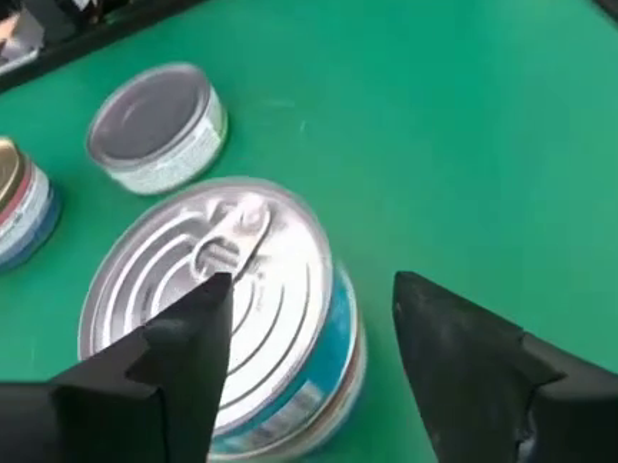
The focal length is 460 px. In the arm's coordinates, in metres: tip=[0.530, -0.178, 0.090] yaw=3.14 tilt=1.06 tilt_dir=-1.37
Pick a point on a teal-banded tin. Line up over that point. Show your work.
Teal-banded tin: at (275, 309)
Going straight down, the gripper lands at: (350, 340)
Gap right in the picture: about -0.018 m
Gap up in the picture: about 0.007 m
Picture right, in the arm's axes = (cos(yaw), sin(yaw)) = (cos(3.14), sin(3.14)) = (-1.000, 0.002)
Picture up, in the arm's axes = (-sin(yaw), cos(yaw)) = (-0.002, -1.000)
Move = gap right * picture right + gap up * picture up = -0.018 * (-1.000, 0.002) + 0.007 * (-0.002, -1.000) = (0.018, -0.007) m
Goal = tip + move = (0.530, -0.178) + (0.018, -0.007) = (0.548, -0.185) m
Length of the move = sqrt(0.018^2 + (-0.007)^2) = 0.019 m
Lined up before the move (within 0.02 m)? 0.019 < 0.02, so yes
